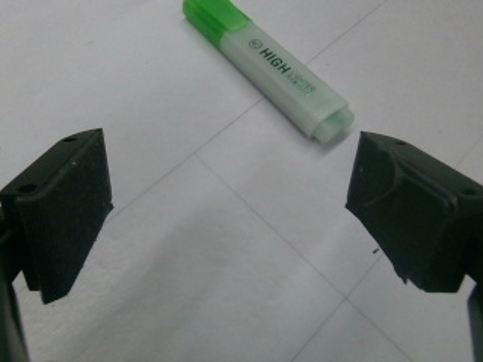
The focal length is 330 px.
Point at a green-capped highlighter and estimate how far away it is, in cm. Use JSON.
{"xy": [305, 98], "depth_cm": 15.7}
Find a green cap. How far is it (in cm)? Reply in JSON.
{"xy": [213, 15], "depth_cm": 18.4}
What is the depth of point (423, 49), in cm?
18.8
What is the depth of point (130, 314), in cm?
13.0
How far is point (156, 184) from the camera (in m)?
0.155
